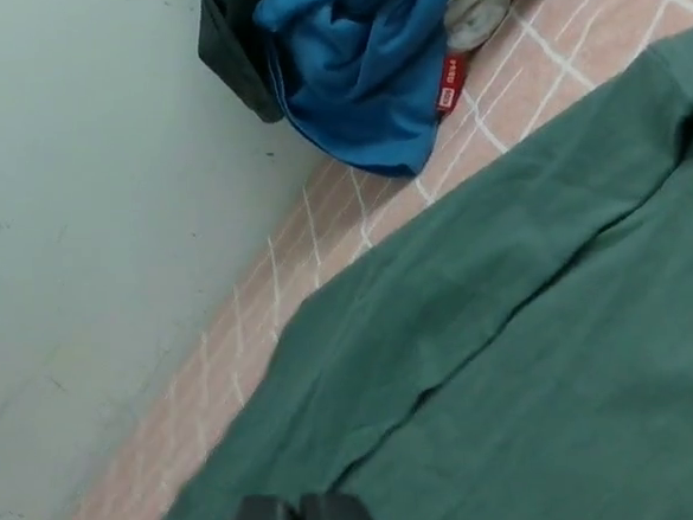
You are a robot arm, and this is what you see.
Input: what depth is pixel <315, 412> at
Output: 49 cm
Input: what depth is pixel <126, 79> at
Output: 75 cm
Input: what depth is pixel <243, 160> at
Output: 79 cm
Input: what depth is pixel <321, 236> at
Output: 70 cm
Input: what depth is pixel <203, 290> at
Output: 84 cm
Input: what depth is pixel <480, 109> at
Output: 57 cm
